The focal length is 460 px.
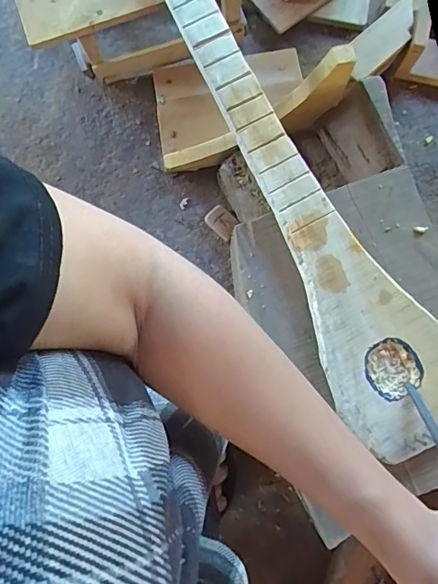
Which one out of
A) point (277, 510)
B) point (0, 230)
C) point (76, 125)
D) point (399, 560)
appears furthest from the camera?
point (76, 125)

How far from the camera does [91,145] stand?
24.49 inches

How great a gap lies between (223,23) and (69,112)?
0.29 metres

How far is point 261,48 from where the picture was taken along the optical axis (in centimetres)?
62.8

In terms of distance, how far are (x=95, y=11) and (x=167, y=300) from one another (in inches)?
14.92

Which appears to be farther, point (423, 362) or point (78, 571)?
point (423, 362)

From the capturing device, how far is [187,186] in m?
0.61

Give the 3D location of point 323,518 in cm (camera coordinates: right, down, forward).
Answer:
(8.7, 18.5, 41.1)

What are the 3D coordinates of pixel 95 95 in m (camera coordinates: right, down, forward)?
(-0.173, -0.276, 0.626)

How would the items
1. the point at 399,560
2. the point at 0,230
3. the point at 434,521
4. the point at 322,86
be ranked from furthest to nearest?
the point at 322,86, the point at 434,521, the point at 399,560, the point at 0,230

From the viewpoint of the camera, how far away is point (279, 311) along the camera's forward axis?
42.7cm

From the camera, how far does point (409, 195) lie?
1.440ft

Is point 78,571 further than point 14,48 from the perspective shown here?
No

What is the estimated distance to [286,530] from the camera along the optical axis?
1.849 ft

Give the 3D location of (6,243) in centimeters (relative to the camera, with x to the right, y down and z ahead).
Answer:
(-7.1, -1.7, 15.6)

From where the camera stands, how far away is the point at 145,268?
223 millimetres

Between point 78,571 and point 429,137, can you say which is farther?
point 429,137

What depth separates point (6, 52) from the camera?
640 mm

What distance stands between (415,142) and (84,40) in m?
0.46

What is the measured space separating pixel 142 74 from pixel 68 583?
25.10 inches

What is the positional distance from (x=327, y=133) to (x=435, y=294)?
22.0cm

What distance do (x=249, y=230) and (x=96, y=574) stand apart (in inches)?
13.51

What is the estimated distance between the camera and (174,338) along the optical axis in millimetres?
235
